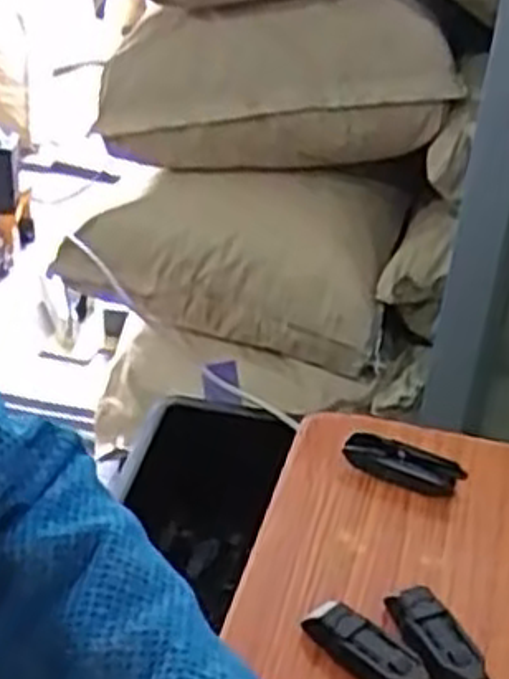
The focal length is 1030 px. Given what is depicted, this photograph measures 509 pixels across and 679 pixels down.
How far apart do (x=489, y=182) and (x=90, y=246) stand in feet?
1.78

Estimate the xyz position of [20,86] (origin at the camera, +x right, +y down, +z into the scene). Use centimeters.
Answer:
(-51.0, -53.9, 235.3)

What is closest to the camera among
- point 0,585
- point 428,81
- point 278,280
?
point 0,585

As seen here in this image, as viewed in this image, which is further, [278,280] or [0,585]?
[278,280]

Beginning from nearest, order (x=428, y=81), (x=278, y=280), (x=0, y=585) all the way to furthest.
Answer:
(x=0, y=585)
(x=428, y=81)
(x=278, y=280)

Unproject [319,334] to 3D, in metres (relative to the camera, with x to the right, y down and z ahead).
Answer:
(0.083, -0.003, 1.336)

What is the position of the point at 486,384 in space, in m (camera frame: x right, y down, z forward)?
(0.327, 0.066, 1.464)

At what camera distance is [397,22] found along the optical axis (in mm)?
1220

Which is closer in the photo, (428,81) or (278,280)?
(428,81)

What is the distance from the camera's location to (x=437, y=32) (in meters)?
1.25

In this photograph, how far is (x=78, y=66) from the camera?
96.81 inches

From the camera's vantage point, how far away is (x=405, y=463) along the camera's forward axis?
0.55 meters

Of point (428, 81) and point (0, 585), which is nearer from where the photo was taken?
point (0, 585)

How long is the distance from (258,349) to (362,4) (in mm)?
458

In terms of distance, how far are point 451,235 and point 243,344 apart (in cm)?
31.2

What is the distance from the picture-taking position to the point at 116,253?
130.5 centimetres

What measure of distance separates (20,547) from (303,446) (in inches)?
11.63

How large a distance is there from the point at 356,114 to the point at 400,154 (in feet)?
0.30

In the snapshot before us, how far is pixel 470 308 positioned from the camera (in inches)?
59.03

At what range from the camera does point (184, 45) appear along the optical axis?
1.26m

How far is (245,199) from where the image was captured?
1.34 m

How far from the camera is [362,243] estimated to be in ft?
4.49

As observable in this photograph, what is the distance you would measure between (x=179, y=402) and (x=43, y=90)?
1.61 m
